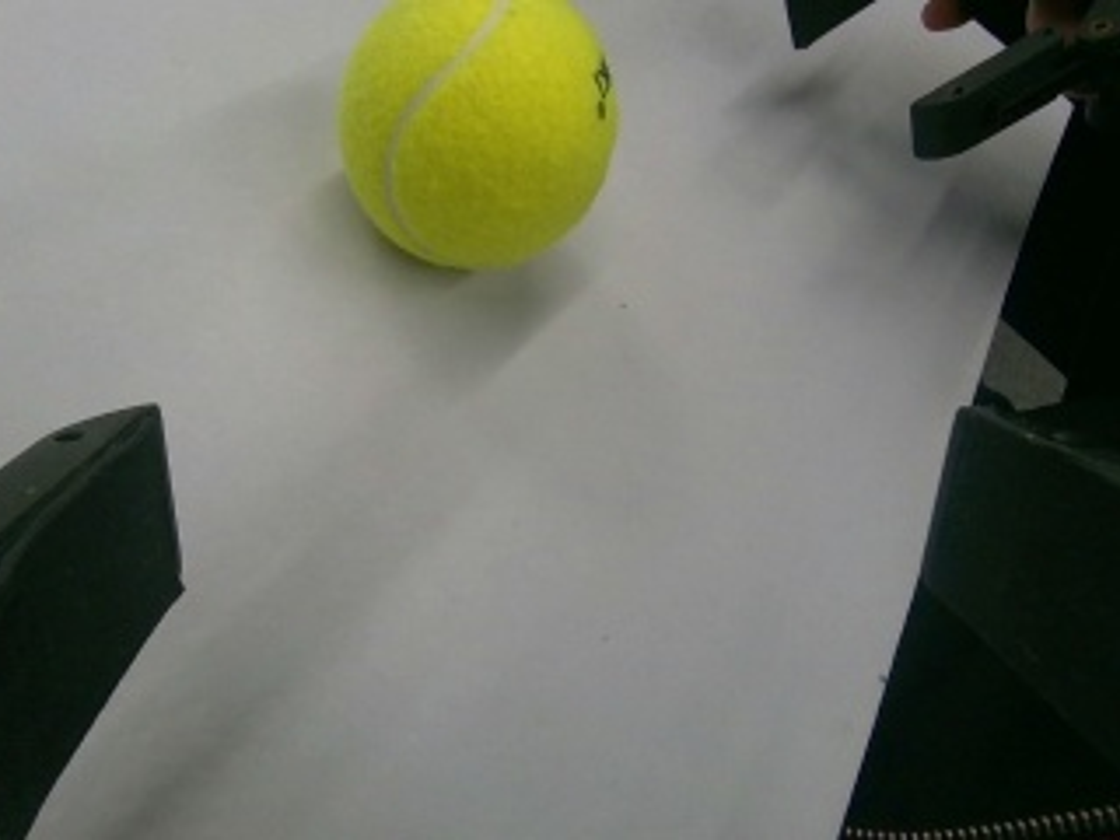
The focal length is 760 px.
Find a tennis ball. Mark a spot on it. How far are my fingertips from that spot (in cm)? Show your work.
Where the fingertips would meet: at (537, 433), depth ≈ 11.2 cm
Tennis ball: at (477, 96), depth ≈ 15.2 cm
Ahead = object depth − fingertip depth = 15.2 − 11.2 = 4.0 cm
Right of the fingertips ≈ -0.8 cm
Down from the fingertips ≈ -6.7 cm
Total distance = √(ahead² + right² + down²) = √(4.0² + (-0.8)² + (-6.7)²) = 7.8 cm
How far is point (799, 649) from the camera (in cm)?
19.0
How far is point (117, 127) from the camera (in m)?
0.19
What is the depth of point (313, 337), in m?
0.18
